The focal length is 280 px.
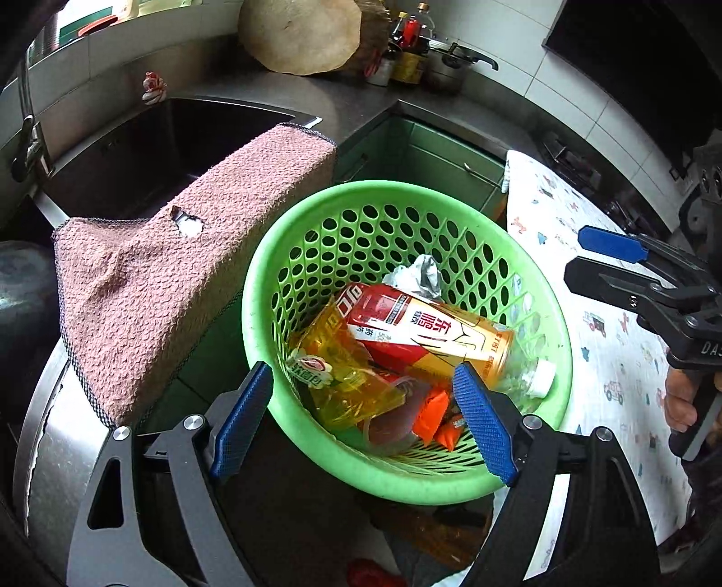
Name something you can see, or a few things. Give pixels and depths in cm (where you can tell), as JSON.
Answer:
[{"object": "yellow wrapper", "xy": [343, 374]}, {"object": "printed tablecloth", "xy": [600, 325], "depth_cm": 25.1}, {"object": "pink towel", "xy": [181, 266], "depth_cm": 18.2}, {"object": "green perforated basket", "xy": [289, 253], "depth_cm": 20.5}]

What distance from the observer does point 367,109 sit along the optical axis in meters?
0.454

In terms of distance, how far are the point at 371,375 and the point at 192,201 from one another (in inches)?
8.88

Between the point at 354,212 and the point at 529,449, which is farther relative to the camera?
the point at 354,212

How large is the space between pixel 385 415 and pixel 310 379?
0.088m

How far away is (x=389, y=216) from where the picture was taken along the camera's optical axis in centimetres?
27.8

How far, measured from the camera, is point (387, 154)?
67.8 cm

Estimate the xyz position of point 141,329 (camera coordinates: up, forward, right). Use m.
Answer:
(-0.027, 0.147, -0.155)

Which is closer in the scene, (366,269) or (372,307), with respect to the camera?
(372,307)

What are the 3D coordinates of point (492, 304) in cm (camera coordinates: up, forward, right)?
(-1.4, 29.5, 14.8)

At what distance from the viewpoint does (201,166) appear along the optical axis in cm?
47.7

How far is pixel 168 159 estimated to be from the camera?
44.8 cm

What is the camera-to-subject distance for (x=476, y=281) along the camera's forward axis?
0.990 ft

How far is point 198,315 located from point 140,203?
45.8cm

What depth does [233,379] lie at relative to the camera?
295 millimetres

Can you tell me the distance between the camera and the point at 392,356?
0.225m

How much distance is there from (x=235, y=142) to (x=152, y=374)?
438 mm

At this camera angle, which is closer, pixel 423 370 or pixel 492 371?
pixel 492 371
